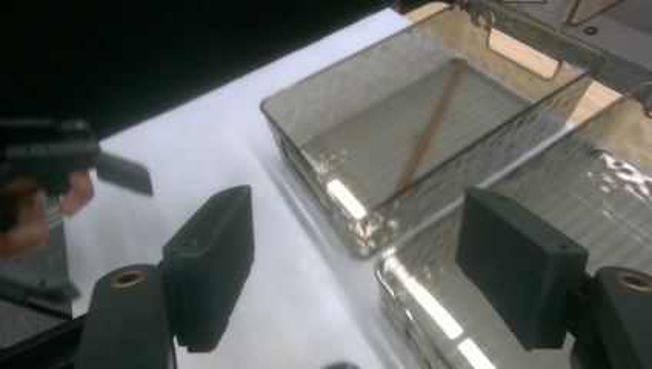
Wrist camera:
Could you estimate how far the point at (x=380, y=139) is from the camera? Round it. I'd say 36 cm.
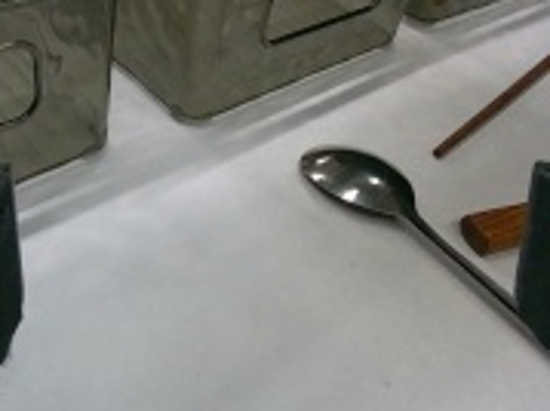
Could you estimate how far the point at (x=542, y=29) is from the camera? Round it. I'd say 42 cm.
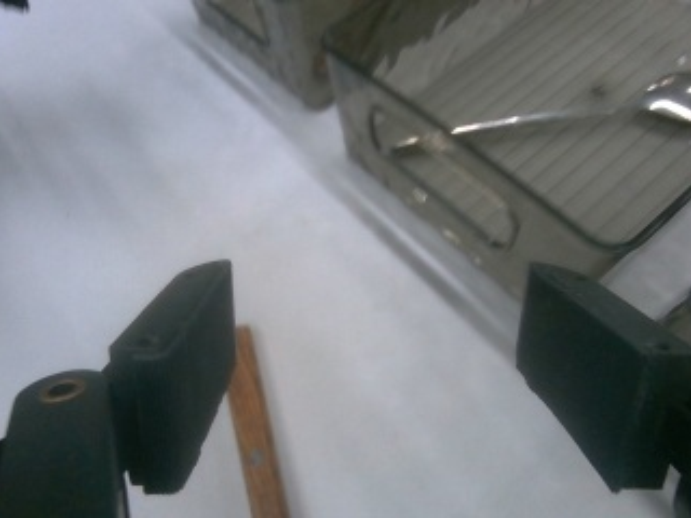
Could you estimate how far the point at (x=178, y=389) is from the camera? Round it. I'd say 7 cm.
